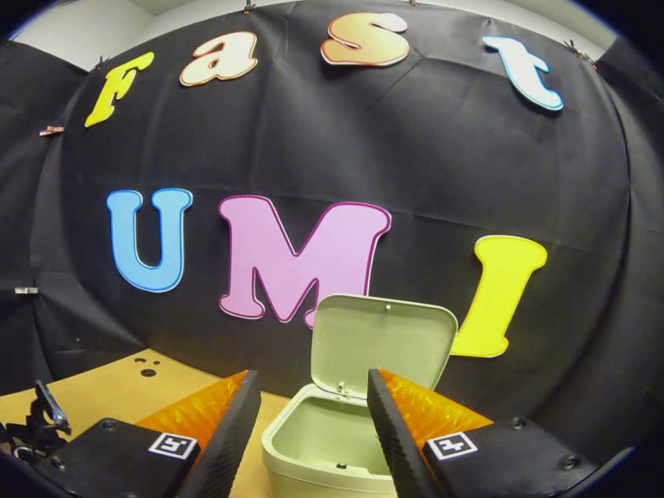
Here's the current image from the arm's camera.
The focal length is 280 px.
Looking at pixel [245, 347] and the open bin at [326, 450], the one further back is pixel [245, 347].
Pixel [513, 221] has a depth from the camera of 0.440 metres.
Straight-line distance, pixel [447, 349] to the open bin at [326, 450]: 0.350 metres.
